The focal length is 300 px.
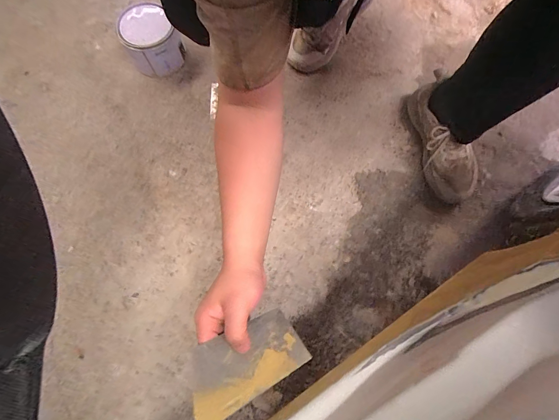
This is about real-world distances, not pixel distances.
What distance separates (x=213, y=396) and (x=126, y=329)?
1.344ft

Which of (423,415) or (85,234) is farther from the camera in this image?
(85,234)

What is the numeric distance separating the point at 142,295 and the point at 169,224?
6.10 inches

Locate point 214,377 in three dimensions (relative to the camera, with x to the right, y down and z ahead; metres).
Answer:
(-0.067, 0.173, 0.310)

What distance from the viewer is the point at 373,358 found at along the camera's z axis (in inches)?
13.07

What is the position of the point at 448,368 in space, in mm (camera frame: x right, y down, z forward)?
(153, 144, 265)

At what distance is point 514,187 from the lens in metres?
0.671

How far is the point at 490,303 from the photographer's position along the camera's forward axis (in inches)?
10.97

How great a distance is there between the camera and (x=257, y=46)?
1.148ft

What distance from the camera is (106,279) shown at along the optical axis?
2.126 ft

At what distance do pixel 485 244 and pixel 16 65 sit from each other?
1.141 meters

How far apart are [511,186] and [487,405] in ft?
1.973

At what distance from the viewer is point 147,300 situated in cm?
60.8

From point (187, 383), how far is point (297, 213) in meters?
0.400

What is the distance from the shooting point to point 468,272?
376mm

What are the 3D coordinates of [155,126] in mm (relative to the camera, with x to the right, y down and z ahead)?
(-292, -198, 720)

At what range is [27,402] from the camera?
20.8 centimetres

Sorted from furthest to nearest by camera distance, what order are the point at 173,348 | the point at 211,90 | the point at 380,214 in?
the point at 211,90 → the point at 380,214 → the point at 173,348

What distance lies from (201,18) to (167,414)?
0.651m

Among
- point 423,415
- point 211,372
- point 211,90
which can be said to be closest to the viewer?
point 423,415

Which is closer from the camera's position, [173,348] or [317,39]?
[173,348]

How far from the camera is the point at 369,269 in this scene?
636 millimetres

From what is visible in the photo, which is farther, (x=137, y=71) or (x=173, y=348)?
(x=137, y=71)
